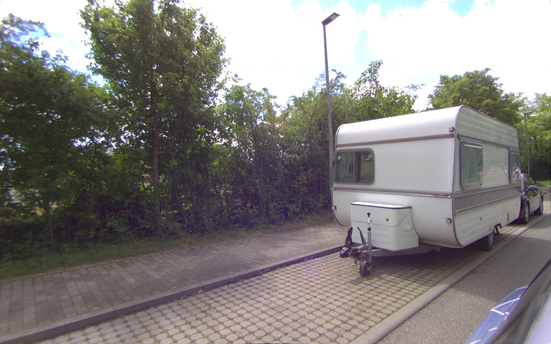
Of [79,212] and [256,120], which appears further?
[256,120]

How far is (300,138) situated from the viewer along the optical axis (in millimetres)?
9158

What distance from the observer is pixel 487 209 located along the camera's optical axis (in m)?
4.84

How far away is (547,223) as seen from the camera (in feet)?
26.9

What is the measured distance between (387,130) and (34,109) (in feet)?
19.6

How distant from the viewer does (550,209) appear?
419 inches

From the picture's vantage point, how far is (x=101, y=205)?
6189mm

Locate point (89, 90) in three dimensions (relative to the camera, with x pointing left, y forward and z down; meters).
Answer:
(3.51, 5.48, -1.45)

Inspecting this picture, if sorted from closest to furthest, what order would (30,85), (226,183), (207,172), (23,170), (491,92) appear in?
(30,85), (23,170), (207,172), (226,183), (491,92)

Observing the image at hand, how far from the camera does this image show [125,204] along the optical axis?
21.5 ft

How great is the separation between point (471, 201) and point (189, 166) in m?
5.84

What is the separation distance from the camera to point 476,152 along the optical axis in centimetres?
470

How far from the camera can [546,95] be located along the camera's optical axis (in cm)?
3352

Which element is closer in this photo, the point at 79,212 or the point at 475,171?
the point at 475,171

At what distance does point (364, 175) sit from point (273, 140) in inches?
164

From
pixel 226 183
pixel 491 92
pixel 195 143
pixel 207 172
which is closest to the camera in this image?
pixel 195 143

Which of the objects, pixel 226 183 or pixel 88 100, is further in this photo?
pixel 226 183

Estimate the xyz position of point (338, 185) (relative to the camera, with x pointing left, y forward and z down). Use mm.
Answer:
(-1273, 5437, 317)

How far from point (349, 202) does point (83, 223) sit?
17.1ft

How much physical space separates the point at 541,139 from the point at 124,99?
46601mm

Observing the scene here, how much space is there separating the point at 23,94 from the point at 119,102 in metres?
1.91

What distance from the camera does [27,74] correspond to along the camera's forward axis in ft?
14.6

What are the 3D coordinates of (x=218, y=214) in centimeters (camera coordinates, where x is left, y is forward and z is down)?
(138, 738, 114)
